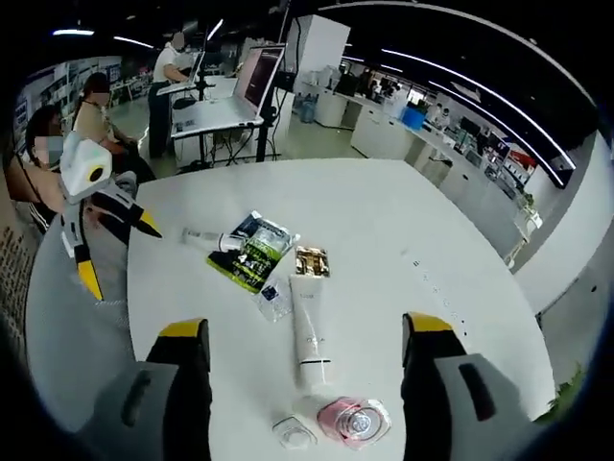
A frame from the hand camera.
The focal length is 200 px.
**distance from camera to the white tube at x=309, y=331, in millimeters?**
Approximately 260 mm.

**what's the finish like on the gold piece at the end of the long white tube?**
It's shiny and metallic-looking, with bright and dark reflections.

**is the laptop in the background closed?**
No, its screen is open.

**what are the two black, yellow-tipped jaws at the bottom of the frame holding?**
Nothing, they're open and empty

